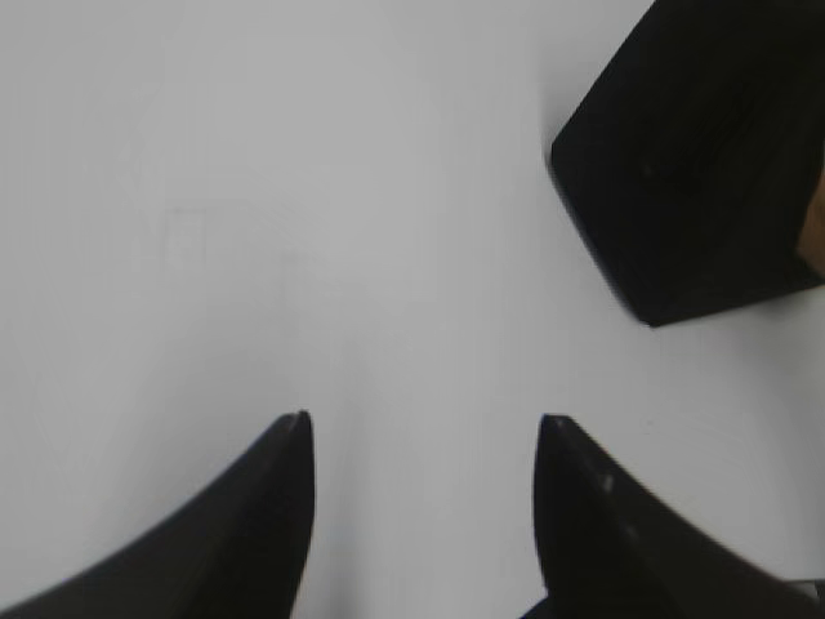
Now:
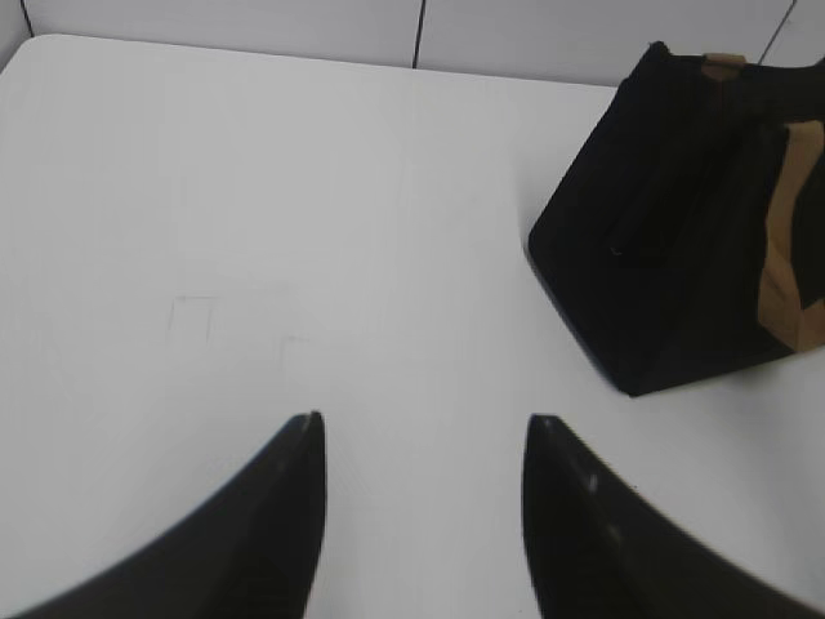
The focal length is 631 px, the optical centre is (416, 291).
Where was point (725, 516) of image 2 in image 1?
[741, 454]
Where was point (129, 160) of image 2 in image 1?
[111, 51]
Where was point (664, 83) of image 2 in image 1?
out of view
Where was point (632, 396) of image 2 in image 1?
[652, 326]
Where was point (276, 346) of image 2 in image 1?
[275, 267]
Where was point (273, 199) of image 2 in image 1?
[270, 99]
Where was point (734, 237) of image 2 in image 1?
[789, 164]
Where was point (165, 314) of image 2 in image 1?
[156, 229]
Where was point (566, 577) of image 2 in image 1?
on the gripper
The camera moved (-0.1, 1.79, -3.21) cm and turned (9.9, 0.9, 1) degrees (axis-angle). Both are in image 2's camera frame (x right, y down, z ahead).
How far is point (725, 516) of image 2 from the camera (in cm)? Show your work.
Match in image 1: (741, 454)
Lens distortion: small
With the camera's turn undone = (741, 454) rotated by (-9.9, -0.9, -1) degrees = (752, 569)
Parallax in y = 569 - 516 = 53 px
Pixels from centre = 569 - 291 = 278 px
Depth = (focal length · move down - pixels from centre · move ahead) / parallax = (631 · 1.79 - 278 · (-3.21)) / 53 = (1129.49 - (-892.38)) / 53 = 2021.87 / 53 = 38.1 cm
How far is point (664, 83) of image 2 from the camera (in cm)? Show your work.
Match in image 1: out of view, so can't triangulate
Depth ≈ 33.2 cm
